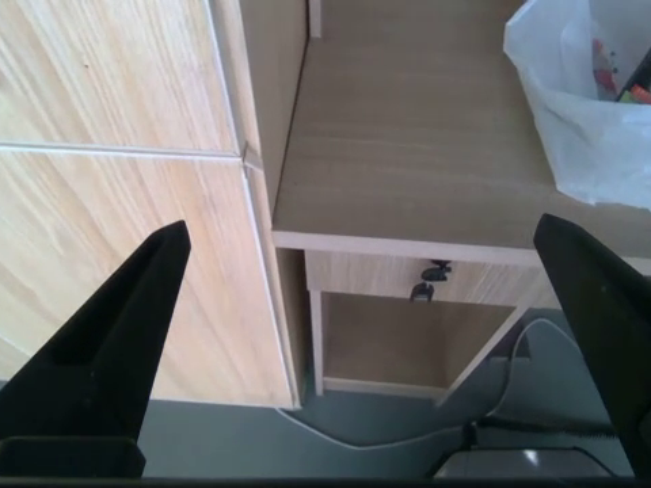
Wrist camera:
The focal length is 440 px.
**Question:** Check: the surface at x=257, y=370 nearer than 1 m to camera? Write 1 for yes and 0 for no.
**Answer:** 1

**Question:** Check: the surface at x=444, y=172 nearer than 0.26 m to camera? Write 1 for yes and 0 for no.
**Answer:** 0

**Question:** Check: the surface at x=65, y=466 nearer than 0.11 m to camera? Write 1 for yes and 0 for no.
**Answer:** 1

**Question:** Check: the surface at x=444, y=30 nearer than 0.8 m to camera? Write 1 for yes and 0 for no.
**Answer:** 1

